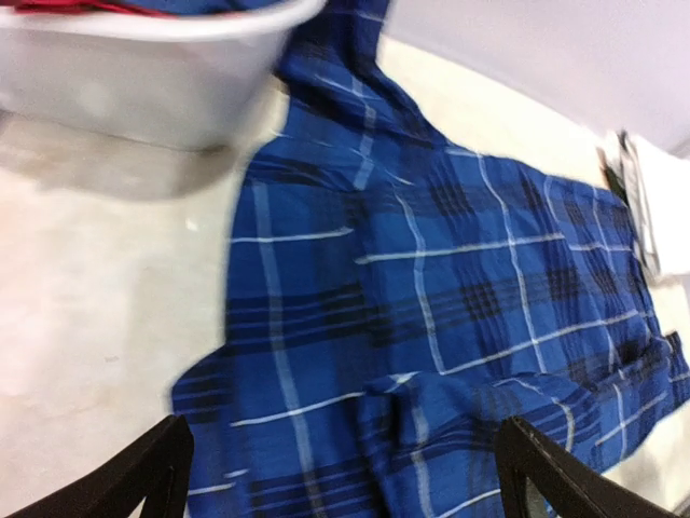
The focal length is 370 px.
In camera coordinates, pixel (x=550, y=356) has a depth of 0.328 metres.
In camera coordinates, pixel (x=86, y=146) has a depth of 0.257 metres.
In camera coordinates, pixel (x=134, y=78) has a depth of 0.190 metres.
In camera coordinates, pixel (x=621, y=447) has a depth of 0.293 metres.
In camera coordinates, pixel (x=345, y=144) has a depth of 0.337 metres.
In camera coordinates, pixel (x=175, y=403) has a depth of 0.204 metres.
